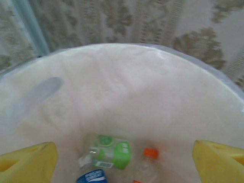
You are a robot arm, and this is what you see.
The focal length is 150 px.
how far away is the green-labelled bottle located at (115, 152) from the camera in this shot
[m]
0.311 m

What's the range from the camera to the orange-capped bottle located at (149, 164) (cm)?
31.7 cm

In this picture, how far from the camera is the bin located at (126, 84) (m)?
0.231 m

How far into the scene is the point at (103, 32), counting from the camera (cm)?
28.6 cm

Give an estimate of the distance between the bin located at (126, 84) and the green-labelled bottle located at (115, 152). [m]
0.162 m

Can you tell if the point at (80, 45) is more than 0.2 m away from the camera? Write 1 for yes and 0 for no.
1

